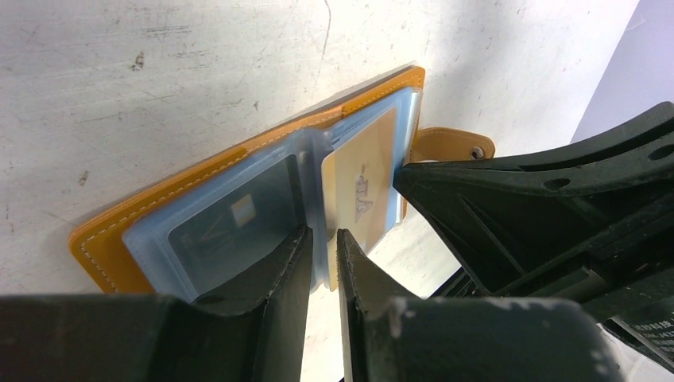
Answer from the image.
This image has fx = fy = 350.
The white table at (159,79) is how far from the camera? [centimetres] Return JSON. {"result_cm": 9.3}
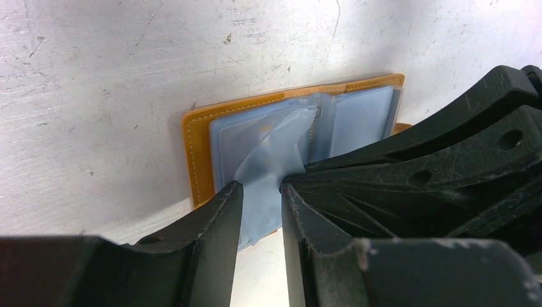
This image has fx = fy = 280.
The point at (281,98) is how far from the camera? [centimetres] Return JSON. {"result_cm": 15.2}
